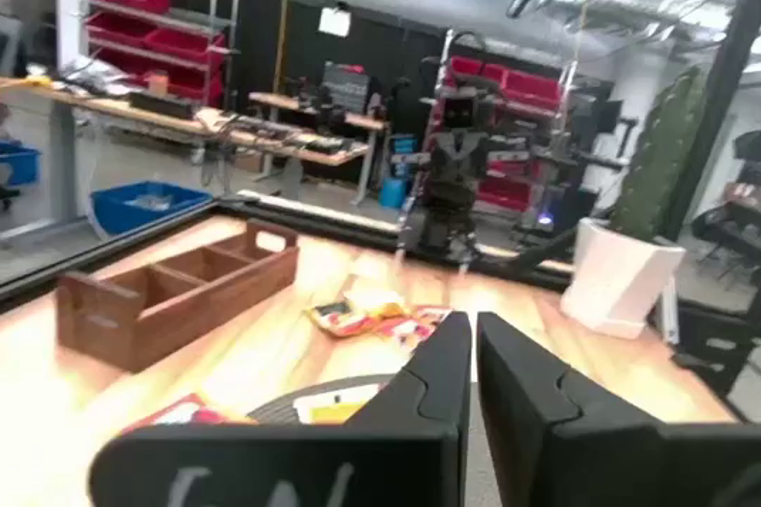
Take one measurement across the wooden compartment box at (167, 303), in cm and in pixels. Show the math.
Actual size ≈ 24.0 cm
Endpoints: (57, 335), (295, 267)
Size in the image = √((295 - 57)² + (335 - 267)²) = 248 px
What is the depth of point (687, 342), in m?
0.780
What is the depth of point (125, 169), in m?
3.410
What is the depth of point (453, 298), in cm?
64.8
